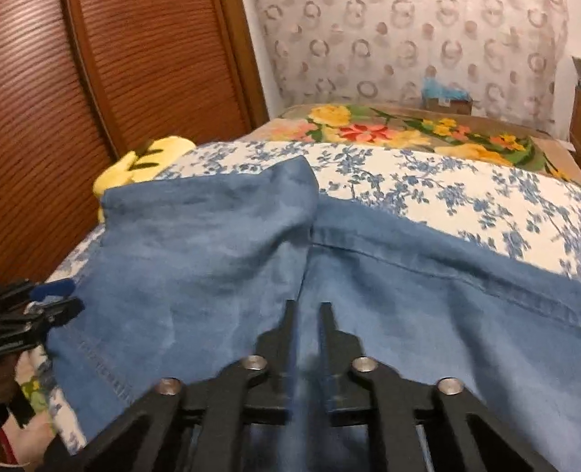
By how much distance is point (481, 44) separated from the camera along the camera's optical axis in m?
1.170

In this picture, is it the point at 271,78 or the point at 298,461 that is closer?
the point at 298,461

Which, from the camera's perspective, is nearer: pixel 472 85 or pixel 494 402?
pixel 494 402

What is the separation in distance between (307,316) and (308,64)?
85.98 inches

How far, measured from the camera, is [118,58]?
67.0cm

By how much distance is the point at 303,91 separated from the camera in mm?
2051

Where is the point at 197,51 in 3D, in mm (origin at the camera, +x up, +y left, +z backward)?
(782, 406, -955)

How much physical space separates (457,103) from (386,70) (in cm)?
56.6

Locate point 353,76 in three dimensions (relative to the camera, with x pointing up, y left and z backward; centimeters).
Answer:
(117.6, -44.8, -178.6)

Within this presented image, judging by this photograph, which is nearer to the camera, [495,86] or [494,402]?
[494,402]

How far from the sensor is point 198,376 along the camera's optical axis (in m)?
0.145

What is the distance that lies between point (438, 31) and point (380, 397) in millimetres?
2068

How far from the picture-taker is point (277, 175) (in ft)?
0.720

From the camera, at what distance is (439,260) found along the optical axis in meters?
0.182

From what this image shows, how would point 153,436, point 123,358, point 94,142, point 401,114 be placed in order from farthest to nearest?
point 401,114, point 94,142, point 123,358, point 153,436

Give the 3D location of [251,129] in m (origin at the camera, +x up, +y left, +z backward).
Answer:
(0.560, 0.211, -1.390)

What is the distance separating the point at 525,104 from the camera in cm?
122.9

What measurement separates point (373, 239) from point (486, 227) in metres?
0.119

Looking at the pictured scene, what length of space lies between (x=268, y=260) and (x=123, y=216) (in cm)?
19.7

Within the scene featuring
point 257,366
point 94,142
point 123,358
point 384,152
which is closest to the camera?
point 257,366

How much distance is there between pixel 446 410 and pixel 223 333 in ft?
0.452

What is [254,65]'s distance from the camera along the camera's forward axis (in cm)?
199.2

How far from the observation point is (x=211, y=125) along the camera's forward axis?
1141 mm
